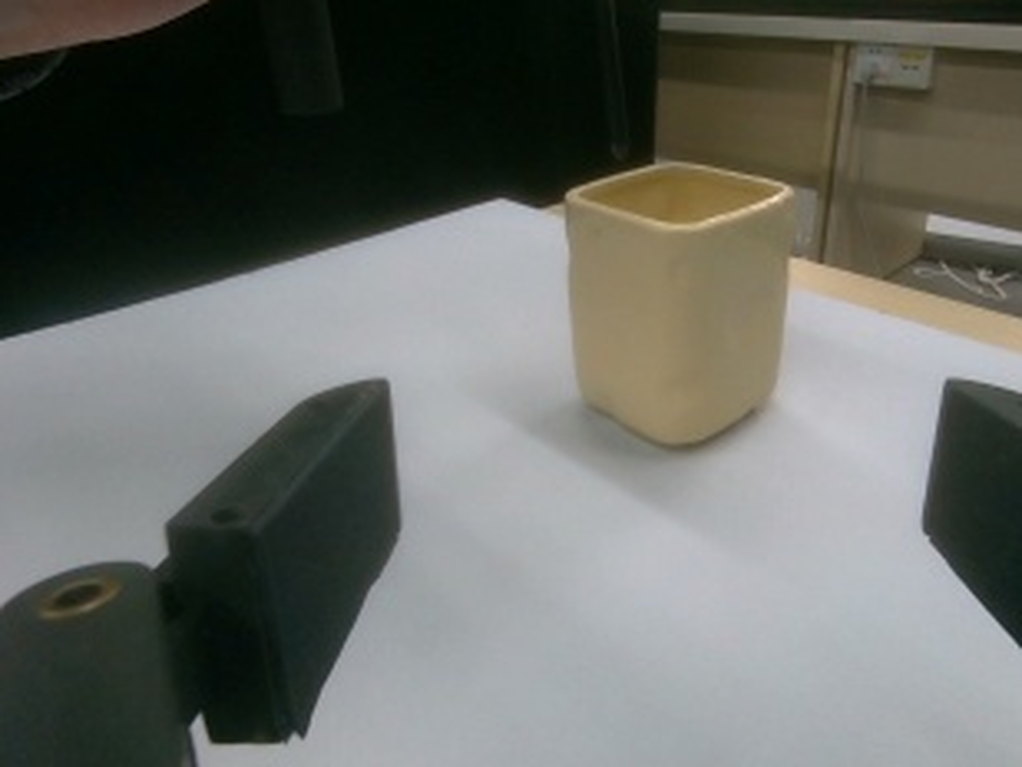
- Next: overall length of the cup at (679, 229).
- 0.139 m
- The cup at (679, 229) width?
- 0.099 m
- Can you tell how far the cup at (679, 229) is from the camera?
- 0.279 m
